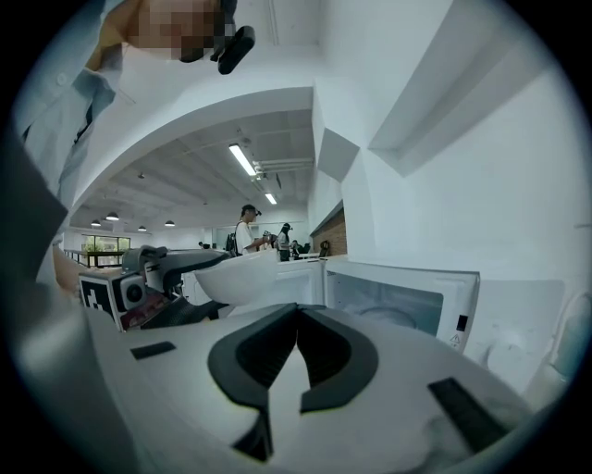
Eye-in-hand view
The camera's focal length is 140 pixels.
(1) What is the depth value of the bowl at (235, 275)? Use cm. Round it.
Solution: 11 cm
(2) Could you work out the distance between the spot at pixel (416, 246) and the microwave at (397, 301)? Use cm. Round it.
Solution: 23 cm
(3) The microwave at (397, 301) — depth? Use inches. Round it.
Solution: 16 in
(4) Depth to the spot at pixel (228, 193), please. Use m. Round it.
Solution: 4.40 m
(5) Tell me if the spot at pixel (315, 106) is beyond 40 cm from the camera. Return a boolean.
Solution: true
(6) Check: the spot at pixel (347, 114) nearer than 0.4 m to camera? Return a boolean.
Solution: false
